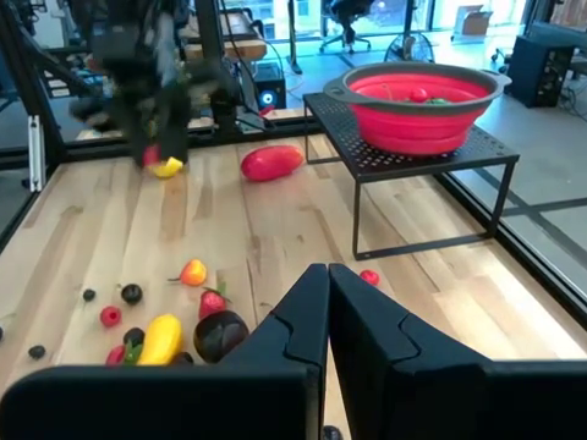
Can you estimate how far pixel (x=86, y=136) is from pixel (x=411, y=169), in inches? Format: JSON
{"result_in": 29.7}
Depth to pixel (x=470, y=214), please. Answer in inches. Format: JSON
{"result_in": 24.6}
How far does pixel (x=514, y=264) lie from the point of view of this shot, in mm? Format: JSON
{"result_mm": 526}
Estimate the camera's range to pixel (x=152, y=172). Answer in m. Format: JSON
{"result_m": 0.793}
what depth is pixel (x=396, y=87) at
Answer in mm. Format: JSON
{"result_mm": 582}
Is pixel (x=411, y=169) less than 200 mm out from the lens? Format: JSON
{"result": false}
